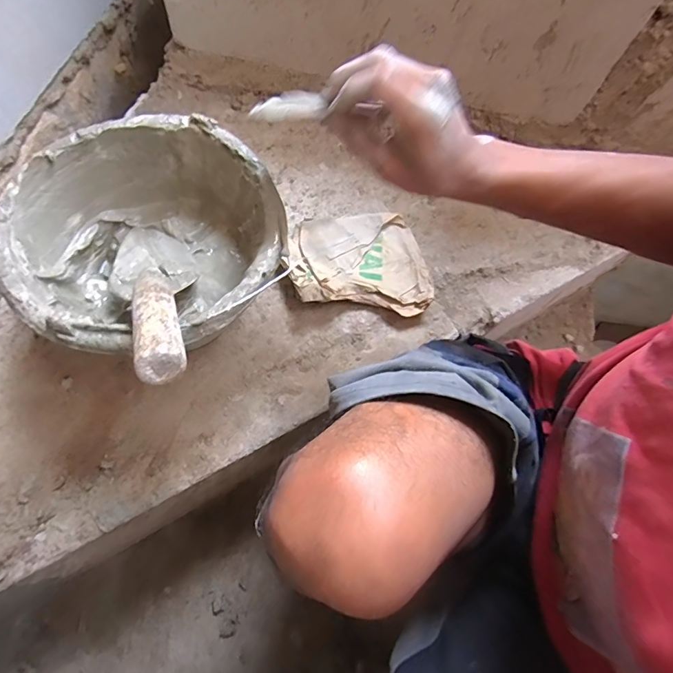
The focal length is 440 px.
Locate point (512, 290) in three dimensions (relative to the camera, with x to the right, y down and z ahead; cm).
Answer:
(23.8, -6.5, 60.5)

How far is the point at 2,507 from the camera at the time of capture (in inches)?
16.66

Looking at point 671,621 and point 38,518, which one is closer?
point 671,621

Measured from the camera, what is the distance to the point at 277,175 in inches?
24.65

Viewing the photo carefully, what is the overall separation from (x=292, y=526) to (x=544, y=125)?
64.5cm

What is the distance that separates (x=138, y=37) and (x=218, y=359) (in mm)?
736

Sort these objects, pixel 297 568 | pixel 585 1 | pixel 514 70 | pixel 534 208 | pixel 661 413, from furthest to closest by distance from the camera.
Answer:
pixel 514 70
pixel 585 1
pixel 534 208
pixel 297 568
pixel 661 413

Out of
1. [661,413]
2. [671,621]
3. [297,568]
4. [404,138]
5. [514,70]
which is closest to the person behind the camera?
[671,621]

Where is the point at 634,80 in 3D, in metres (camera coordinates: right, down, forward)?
(0.372, -0.322, 0.552)

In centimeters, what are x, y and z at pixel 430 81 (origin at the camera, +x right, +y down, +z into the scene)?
(6.8, -18.8, 31.5)

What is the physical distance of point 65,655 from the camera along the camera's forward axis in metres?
0.571

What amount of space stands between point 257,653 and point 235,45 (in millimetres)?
852

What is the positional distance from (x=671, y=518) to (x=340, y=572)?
0.169m

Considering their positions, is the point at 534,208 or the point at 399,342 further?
the point at 399,342

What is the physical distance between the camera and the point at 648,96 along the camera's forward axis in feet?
1.867

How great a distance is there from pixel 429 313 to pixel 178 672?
57.8 centimetres

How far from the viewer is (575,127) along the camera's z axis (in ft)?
2.062

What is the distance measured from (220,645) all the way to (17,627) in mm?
257

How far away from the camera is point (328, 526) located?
0.869 feet

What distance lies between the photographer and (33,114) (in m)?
0.631

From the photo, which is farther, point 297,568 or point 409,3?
point 409,3

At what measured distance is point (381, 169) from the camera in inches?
13.78

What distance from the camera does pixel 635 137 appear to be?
0.623 meters
